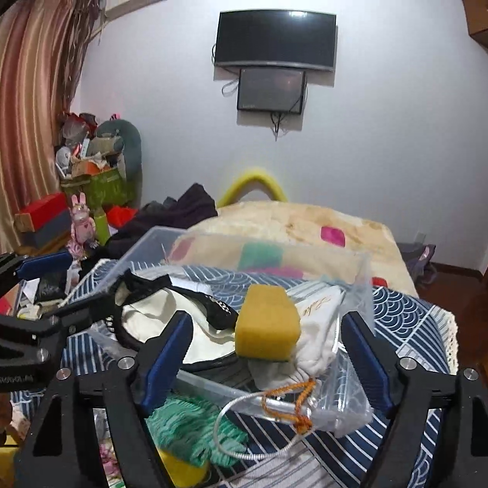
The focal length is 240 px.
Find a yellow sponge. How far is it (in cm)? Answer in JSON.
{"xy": [268, 319], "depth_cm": 15.0}
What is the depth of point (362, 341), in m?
0.09
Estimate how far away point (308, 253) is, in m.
0.24
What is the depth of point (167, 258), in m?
0.30
